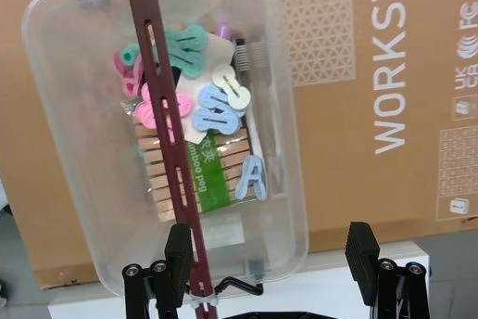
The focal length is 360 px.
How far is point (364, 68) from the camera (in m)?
0.424
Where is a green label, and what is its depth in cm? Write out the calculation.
Pixel: (207, 177)
Opposite edges: (199, 143), (217, 208)
Span in pixels = sqrt((217 - 199)**2 + (208 - 143)**2) = 67 px
Actual span ~ 8.1 cm
Distance from the camera = focal length * actual span / span in pixels = 360 * 8.1 / 67 = 43.5 cm
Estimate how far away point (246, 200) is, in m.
0.456
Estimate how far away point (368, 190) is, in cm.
47.1
